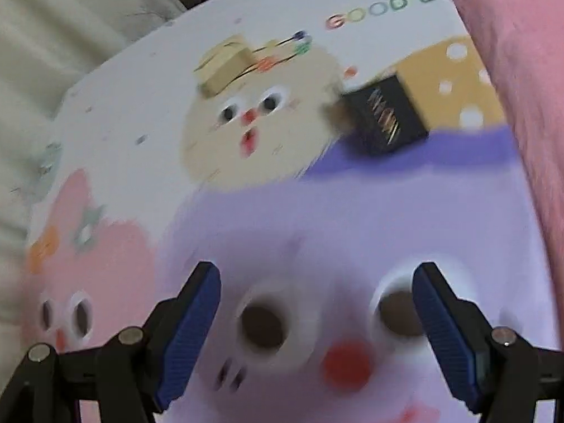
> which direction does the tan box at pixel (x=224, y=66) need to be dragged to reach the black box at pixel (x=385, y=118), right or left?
right
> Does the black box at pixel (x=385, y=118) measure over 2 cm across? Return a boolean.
true
